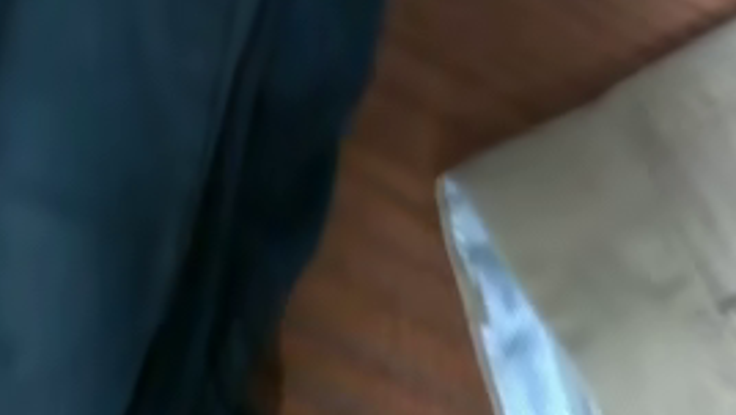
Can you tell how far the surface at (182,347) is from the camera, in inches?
Maybe 5.6 inches.
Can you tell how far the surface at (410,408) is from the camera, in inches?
Maybe 7.1 inches.
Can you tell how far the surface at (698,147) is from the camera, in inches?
Maybe 7.8 inches.
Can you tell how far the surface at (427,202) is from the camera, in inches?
Maybe 7.3 inches.
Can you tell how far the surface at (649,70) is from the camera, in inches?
Maybe 7.8 inches.
